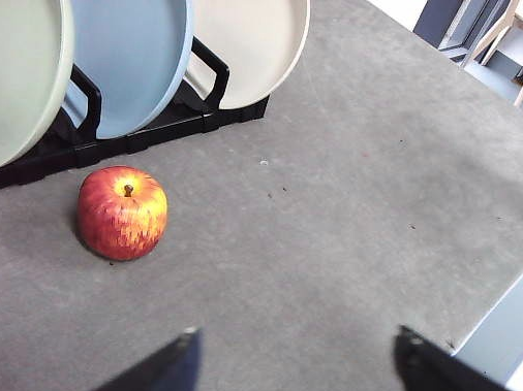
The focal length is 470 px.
Input: Shift needed to aim at the rack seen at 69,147, excluding any forward motion? Use meters.
Output: left by 0.221, up by 0.004
Input: Measured only along the gripper's pointing direction, how far away from the fingertips is the plate seen at 133,43? Use meters. Number only.
Output: 0.394
Input: How far is the apple beyond where the jaws currently end, along the gripper axis? Use meters. Number only.
Output: 0.251
Input: For alignment with the plate seen at 133,43, how should the TCP move sideways and vertically in the tool frame? Use meters.
Output: left by 0.163, up by 0.099
Input: How far does the arm still need to advance before the fingertips are even with the rack? Use meters. Number only.
Output: 0.347
